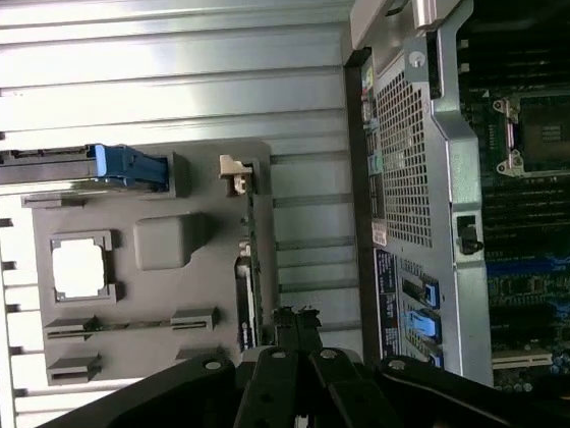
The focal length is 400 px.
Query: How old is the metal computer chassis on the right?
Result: Can't tell from the photo.
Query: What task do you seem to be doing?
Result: Handling computer hardware parts
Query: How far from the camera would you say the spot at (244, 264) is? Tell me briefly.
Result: Roughly 296 mm from the viewpoint.
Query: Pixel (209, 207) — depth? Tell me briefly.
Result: About 363 mm from the camera.
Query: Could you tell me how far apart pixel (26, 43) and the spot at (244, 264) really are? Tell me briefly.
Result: roughly 292 mm
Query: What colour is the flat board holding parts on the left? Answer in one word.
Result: Grey
